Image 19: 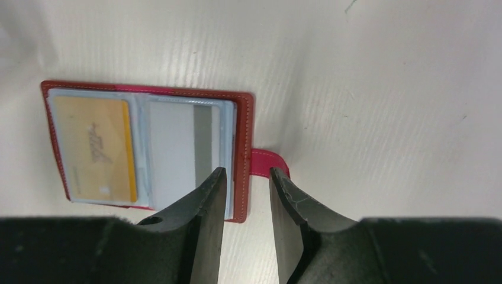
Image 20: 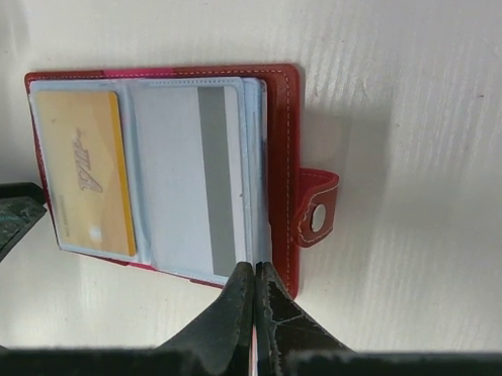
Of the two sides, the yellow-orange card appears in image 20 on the left.
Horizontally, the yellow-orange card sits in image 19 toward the left.
